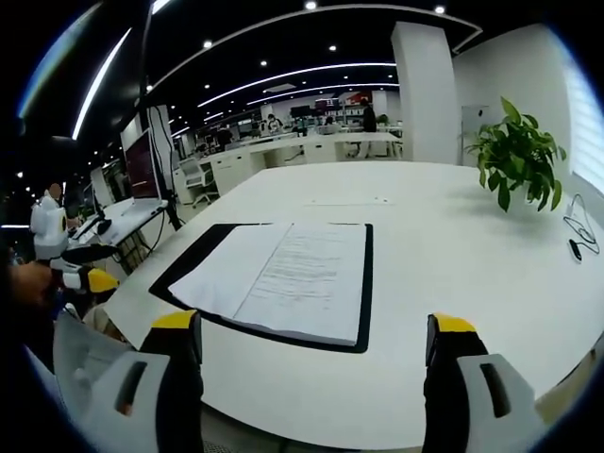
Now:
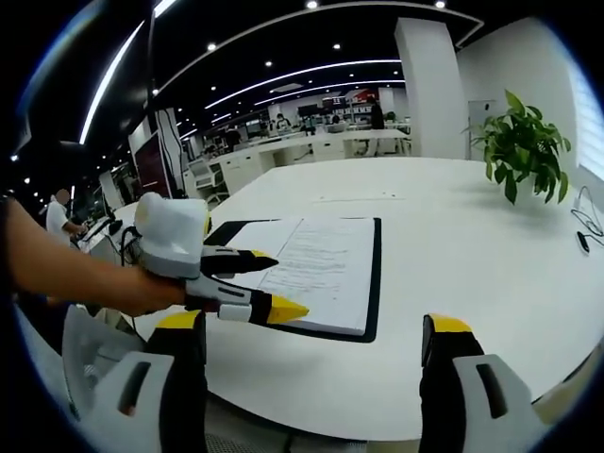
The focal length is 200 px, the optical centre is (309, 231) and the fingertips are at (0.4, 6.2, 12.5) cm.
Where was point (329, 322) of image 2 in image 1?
[320, 332]
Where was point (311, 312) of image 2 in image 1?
[302, 322]
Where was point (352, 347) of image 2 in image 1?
[344, 358]
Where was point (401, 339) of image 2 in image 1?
[394, 349]
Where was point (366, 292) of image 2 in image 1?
[358, 301]
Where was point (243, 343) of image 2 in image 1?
[234, 351]
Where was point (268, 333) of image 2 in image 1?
[258, 343]
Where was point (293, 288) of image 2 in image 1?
[284, 296]
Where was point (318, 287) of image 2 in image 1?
[309, 296]
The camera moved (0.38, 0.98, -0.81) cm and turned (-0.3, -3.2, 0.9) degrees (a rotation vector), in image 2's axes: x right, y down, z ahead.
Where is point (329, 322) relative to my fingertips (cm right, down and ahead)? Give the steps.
Match in image 1: (320, 332)
Lens distortion: small
With the camera's turn undone = (320, 332) rotated by (0.3, 3.2, -0.9) degrees = (333, 331)
Parallax in y = 331 − 322 = 9 px, too small to triangulate
Depth ≈ 24.5 cm
Right of the camera ≈ 2.6 cm
Down from the camera ≈ 12.1 cm
Offset = (right, down, depth) − fingertips = (2.6, 12.1, 24.5) − (0.4, 6.2, 12.5) = (2.2, 5.9, 12.0) cm
Between the fingers? no
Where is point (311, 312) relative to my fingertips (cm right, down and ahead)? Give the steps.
Match in image 1: (302, 322)
Lens distortion: small
With the camera's turn undone = (302, 322) rotated by (0.3, 3.2, -0.9) degrees = (315, 321)
Parallax in y = 321 − 312 = 9 px, too small to triangulate
Depth ≈ 26.3 cm
Right of the camera ≈ 0.3 cm
Down from the camera ≈ 11.4 cm
Offset = (right, down, depth) − fingertips = (0.3, 11.4, 26.3) − (0.4, 6.2, 12.5) = (-0.1, 5.2, 13.8) cm
Between the fingers? no
